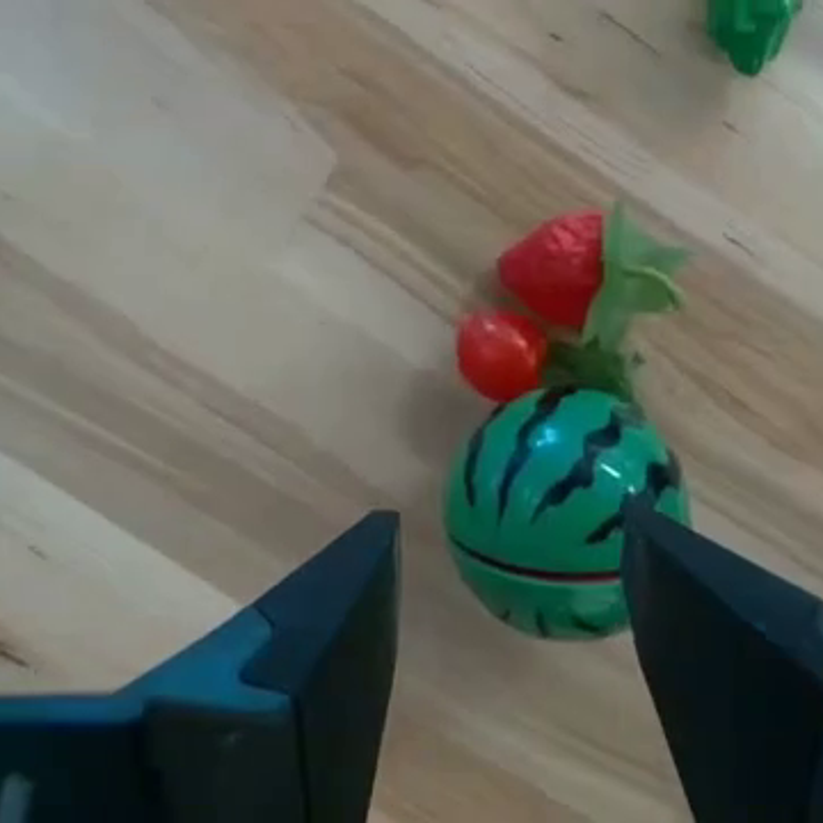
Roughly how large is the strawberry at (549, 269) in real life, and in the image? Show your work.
Physical size ≈ 2.8 cm
Edge pixels: (549, 220), (549, 323)
Size in the image = 323 - 220 = 103 px
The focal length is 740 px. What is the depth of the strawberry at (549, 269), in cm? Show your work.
Distance = focal length × physical size / size in the image = 740 × 2.8 / 103 = 20.1 cm
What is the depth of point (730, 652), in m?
0.073
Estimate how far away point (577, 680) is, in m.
0.224
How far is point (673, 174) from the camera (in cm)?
21.5
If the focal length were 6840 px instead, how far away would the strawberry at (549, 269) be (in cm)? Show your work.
Distance = focal length × physical size / size in the image = 6840 × 2.8 / 103 = 185.9 cm
